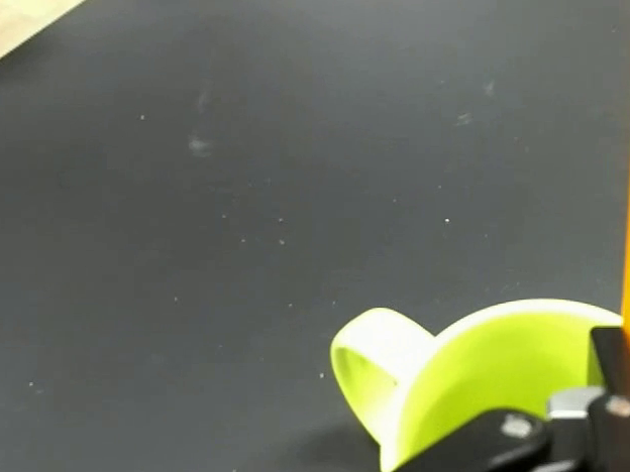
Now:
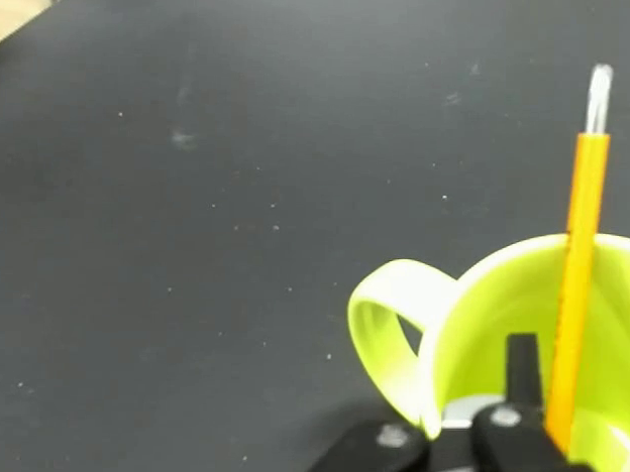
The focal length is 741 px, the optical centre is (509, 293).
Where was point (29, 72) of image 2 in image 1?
[57, 69]
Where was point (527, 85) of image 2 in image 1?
[540, 108]
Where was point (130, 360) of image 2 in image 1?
[133, 368]
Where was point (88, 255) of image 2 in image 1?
[100, 260]
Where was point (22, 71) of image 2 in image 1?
[50, 68]
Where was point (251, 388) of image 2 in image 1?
[245, 404]
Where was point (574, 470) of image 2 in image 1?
on the gripper
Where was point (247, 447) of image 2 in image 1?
[237, 462]
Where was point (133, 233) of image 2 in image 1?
[145, 240]
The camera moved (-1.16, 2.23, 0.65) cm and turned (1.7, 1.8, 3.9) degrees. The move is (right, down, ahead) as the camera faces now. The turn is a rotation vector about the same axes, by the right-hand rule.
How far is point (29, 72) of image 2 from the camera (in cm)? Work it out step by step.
Same point in image 1: (57, 69)
Lens distortion: small
Corrected for the turn = (57, 69) rotated by (-1.7, -1.8, -3.9) degrees = (14, 121)
Shift in y = 121 - 72 = 49 px
Pixels from centre = 121 - 293 = -172 px
Depth = (focal length * move down - pixels from centre * move ahead) / shift = (741 * 2.23 - (-172) * 0.65) / 49 = (1652.43 - (-111.8)) / 49 = 1764.23 / 49 = 36.0 cm
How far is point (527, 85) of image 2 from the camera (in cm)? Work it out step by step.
Same point in image 1: (540, 108)
Lens distortion: small
Corrected for the turn = (540, 108) rotated by (-1.7, -1.8, -3.9) degrees = (505, 130)
Shift in y = 130 - 85 = 45 px
Pixels from centre = 130 - 293 = -163 px
Depth = (focal length * move down - pixels from centre * move ahead) / shift = (741 * 2.23 - (-163) * 0.65) / 45 = (1652.43 - (-105.95)) / 45 = 1758.38 / 45 = 39.1 cm
